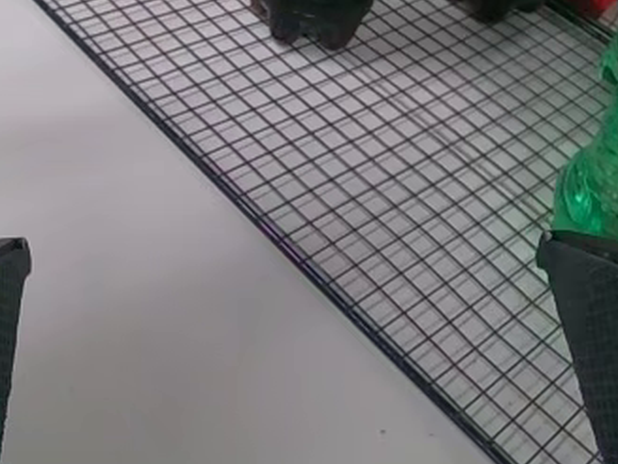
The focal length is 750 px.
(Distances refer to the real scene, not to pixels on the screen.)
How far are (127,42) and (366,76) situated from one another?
0.114 metres

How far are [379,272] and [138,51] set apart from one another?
148 mm

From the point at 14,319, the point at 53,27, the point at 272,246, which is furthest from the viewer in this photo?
the point at 53,27

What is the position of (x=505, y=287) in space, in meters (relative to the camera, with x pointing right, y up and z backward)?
(0.074, -0.021, -0.294)

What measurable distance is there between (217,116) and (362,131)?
0.214 ft

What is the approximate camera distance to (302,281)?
0.271m

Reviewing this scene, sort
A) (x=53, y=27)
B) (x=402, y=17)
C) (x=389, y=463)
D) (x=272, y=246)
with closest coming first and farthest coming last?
(x=389, y=463), (x=272, y=246), (x=53, y=27), (x=402, y=17)

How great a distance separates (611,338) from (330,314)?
0.179 metres

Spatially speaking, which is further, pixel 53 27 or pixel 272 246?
pixel 53 27

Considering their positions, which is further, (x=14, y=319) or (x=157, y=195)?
(x=157, y=195)

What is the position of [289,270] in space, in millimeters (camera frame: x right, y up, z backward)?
(-8, -14, -272)

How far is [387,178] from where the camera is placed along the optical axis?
1.036 ft

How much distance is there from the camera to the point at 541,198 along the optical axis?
33.3 centimetres

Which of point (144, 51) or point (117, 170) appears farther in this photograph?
point (144, 51)

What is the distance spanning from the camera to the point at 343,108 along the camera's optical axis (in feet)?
1.118

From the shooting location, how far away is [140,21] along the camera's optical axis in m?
0.343

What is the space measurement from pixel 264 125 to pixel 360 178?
0.047 m

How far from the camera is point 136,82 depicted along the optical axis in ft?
1.036

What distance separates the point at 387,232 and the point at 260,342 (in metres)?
0.075

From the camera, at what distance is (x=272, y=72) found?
34.5cm

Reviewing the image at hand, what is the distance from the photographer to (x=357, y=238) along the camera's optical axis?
290 mm

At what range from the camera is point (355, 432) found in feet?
0.779

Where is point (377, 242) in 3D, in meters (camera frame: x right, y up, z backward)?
(0.026, -0.004, -0.291)
